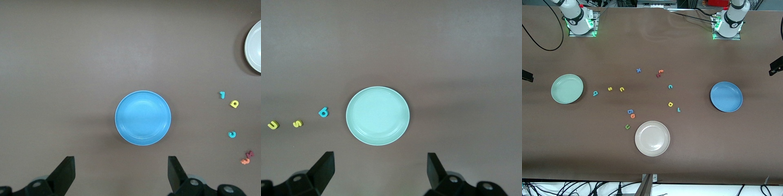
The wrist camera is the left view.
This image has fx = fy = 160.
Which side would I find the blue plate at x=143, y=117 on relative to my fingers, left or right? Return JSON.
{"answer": "right"}
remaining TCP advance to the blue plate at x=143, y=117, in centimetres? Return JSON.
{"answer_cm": 40.7}
